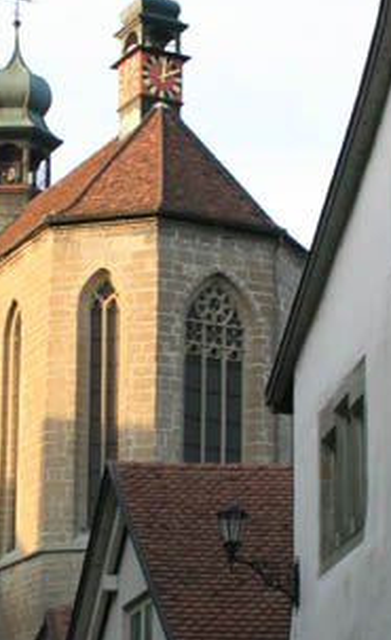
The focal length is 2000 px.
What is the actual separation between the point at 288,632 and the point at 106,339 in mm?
26085

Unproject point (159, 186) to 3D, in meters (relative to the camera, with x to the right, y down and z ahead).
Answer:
(-0.85, -3.17, 47.54)

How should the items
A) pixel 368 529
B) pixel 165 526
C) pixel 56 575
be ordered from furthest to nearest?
pixel 56 575 → pixel 165 526 → pixel 368 529

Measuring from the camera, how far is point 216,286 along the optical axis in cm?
4668

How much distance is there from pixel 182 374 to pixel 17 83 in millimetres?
20750

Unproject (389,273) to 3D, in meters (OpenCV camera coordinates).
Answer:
(1.56, -0.37, 16.12)

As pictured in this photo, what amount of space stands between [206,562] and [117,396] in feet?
76.8

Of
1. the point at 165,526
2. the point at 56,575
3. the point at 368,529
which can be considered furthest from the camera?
the point at 56,575

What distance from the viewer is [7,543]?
156 ft

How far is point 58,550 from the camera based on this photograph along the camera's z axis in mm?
44551

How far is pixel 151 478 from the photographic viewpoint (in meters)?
24.3

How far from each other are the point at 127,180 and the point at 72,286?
3388 millimetres

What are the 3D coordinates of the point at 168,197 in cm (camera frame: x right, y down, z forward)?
(-65, -289, 4722)

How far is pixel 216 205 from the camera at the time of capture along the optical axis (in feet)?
156

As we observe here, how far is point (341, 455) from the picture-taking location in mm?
18172

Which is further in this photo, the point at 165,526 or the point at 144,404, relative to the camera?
the point at 144,404

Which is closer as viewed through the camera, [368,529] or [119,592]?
[368,529]

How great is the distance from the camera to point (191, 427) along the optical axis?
4542cm

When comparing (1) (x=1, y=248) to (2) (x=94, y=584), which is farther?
(1) (x=1, y=248)

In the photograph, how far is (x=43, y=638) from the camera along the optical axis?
143ft

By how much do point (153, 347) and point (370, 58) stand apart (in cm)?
2883

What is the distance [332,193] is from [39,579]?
27.9 metres

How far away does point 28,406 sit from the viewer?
154 ft
